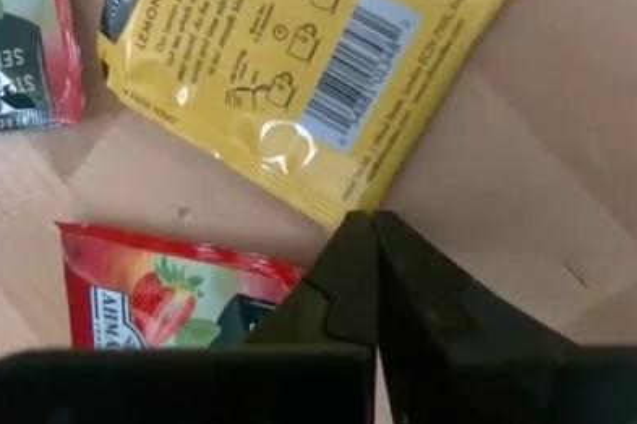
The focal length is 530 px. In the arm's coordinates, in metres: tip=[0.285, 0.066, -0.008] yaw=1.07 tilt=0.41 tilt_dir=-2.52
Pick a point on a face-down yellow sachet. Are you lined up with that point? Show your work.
Face-down yellow sachet: at (326, 201)
Spot straight below the gripper: (380, 237)
Offset right in the picture ≈ -0.010 m
Offset up in the picture ≈ 0.008 m
Picture right, in the arm's axes = (cos(yaw), sin(yaw)) = (cos(1.07), sin(1.07)) = (0.480, 0.877)
Picture up, in the arm's axes = (-sin(yaw), cos(yaw)) = (-0.877, 0.480)
Move = offset right × picture right + offset up × picture up = -0.010 × (0.480, 0.877) + 0.008 × (-0.877, 0.480) = (-0.012, -0.005) m
Target = tip + move = (0.285, 0.066) + (-0.012, -0.005) = (0.273, 0.061) m
Length of the move = √((-0.012)² + (-0.005)²) = 0.013 m
Lined up (within 0.02 m)? 0.013 < 0.02, so yes
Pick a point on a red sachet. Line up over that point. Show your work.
Red sachet: at (174, 300)
Spot straight below the gripper: (380, 237)
Offset right in the picture ≈ -0.050 m
Offset up in the picture ≈ -0.021 m
Picture right, in the arm's axes = (cos(yaw), sin(yaw)) = (cos(1.07), sin(1.07)) = (0.480, 0.877)
Picture up, in the arm's axes = (-sin(yaw), cos(yaw)) = (-0.877, 0.480)
Move = offset right × picture right + offset up × picture up = -0.050 × (0.480, 0.877) + (-0.021) × (-0.877, 0.480) = (-0.006, -0.054) m
Target = tip + move = (0.285, 0.066) + (-0.006, -0.054) = (0.279, 0.012) m
Length of the move = √((-0.006)² + (-0.054)²) = 0.054 m
Lined up already (within 0.02 m)? 0.054 ≥ 0.02, so no
